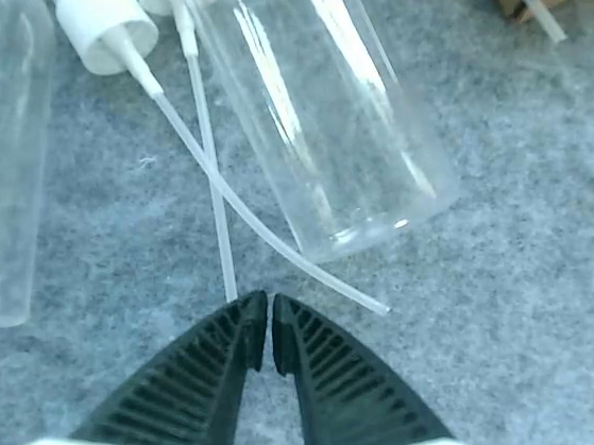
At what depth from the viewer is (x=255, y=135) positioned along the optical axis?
143 mm

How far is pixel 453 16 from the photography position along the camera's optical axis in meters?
0.147

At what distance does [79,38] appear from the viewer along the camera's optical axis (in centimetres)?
13.1

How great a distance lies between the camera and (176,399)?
9.0cm

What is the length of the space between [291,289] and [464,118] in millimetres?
72

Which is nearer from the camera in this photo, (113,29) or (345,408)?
(345,408)

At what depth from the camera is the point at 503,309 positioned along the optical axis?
13.6 cm

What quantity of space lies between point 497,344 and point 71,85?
5.77 inches

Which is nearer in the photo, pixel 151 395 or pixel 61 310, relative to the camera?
pixel 151 395

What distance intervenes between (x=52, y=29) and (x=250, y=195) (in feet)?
0.264

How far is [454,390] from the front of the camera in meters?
0.133

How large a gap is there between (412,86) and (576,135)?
5.0 cm

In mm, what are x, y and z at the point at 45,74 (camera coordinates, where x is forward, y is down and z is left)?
(147, -45, 77)

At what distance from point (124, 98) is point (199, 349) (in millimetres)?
84

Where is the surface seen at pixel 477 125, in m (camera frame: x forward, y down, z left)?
(0.142, -0.029, -0.054)

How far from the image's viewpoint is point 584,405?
132 millimetres

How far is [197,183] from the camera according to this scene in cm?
14.2

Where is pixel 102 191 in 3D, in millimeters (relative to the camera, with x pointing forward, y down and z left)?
(142, -9, 57)

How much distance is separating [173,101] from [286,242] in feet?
0.180

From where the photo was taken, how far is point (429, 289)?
0.448 ft
